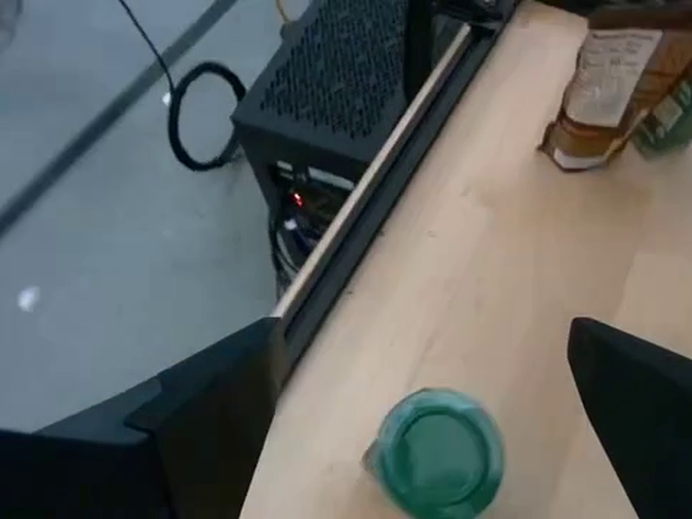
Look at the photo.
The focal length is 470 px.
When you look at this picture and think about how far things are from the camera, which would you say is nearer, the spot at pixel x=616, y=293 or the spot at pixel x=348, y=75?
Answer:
The spot at pixel x=616, y=293.
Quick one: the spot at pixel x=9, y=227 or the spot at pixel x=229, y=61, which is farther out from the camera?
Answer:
The spot at pixel x=229, y=61.
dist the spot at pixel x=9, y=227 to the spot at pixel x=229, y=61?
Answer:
82.0 cm.
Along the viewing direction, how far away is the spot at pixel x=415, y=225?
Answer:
31.6 cm.
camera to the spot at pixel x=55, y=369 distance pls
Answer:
117.0 cm.
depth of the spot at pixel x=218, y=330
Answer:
118.4 cm.
